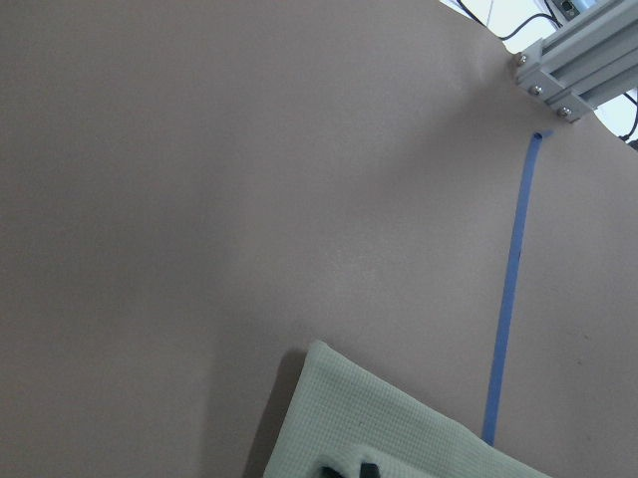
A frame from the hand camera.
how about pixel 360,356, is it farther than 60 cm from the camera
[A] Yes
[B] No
B
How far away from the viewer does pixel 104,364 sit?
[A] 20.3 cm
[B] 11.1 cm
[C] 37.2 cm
A
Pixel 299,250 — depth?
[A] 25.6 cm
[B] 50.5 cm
A
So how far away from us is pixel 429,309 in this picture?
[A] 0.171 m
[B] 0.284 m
B
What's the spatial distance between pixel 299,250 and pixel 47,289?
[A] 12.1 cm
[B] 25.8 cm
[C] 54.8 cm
A
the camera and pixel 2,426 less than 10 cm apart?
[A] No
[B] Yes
A
